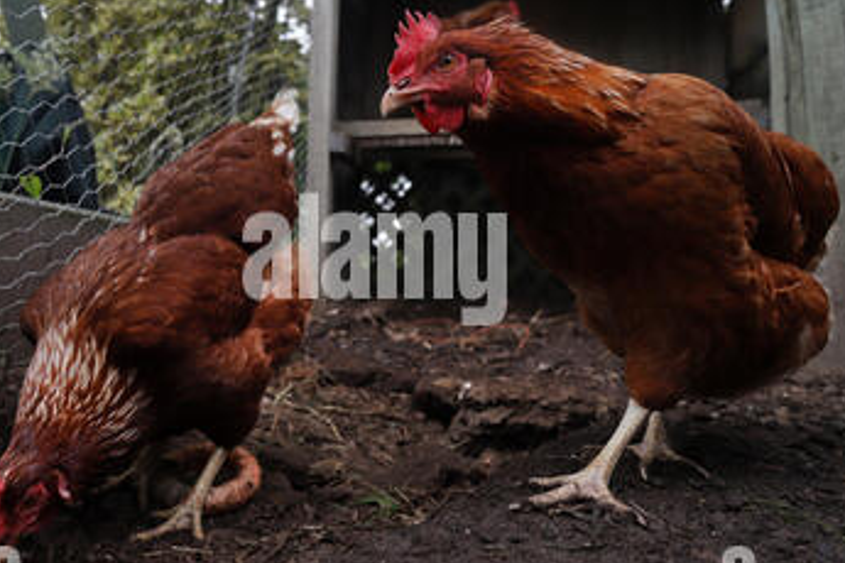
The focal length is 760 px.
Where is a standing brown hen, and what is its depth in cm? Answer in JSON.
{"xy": [638, 211], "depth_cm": 50.9}
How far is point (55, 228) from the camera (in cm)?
75.5
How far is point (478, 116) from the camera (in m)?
0.518
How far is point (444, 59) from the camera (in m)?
0.528
